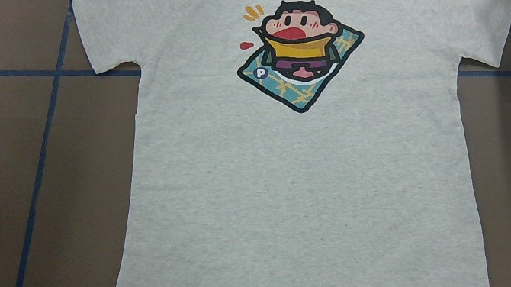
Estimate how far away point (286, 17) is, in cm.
93.2
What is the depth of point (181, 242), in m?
0.793
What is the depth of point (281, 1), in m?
0.941
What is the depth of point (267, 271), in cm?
78.1
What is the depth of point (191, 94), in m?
0.881
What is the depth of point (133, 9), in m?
0.933
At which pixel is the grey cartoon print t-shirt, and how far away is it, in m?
(300, 152), 0.845 m
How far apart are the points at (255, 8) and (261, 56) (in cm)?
9.5
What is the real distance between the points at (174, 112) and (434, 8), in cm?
48.5
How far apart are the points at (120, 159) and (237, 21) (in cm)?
30.6
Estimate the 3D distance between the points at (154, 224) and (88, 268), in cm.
11.1
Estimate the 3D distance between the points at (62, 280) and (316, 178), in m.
0.400
